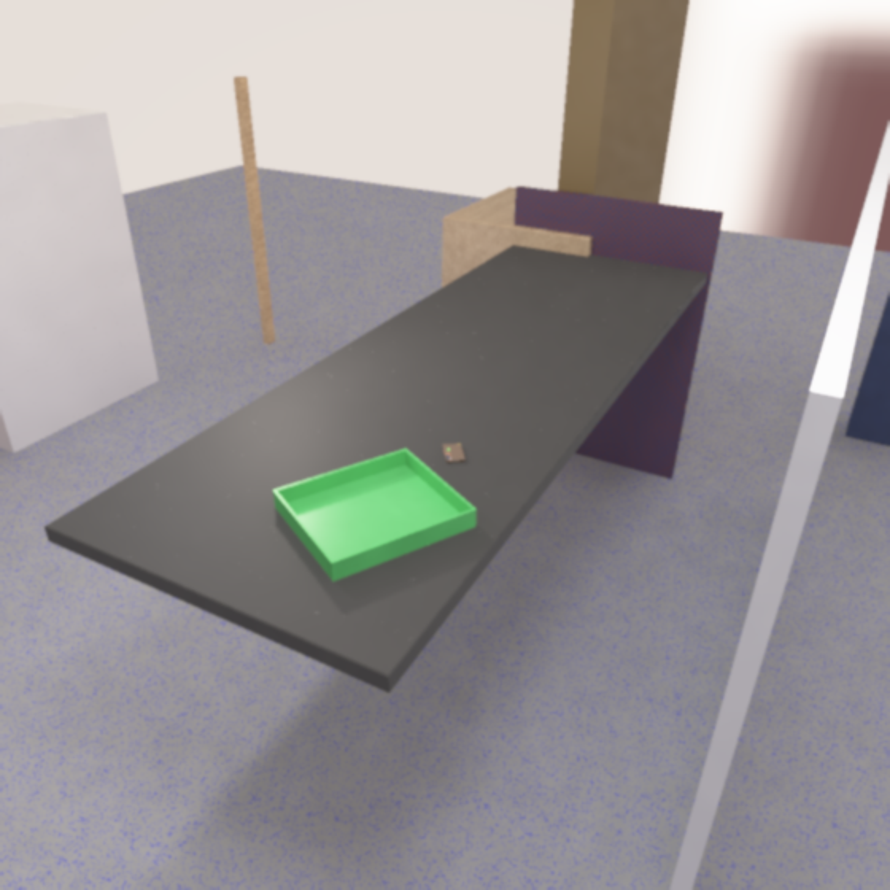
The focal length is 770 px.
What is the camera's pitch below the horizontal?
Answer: ~31 degrees
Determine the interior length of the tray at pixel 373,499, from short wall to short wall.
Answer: ~223 mm
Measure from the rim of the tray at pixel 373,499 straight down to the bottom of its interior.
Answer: ~27 mm
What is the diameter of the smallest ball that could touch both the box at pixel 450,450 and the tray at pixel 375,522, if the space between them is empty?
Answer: ~60 mm
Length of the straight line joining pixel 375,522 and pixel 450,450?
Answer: ~232 mm
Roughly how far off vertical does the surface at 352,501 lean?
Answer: ~90 degrees
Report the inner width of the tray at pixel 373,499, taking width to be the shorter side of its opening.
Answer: ~194 mm
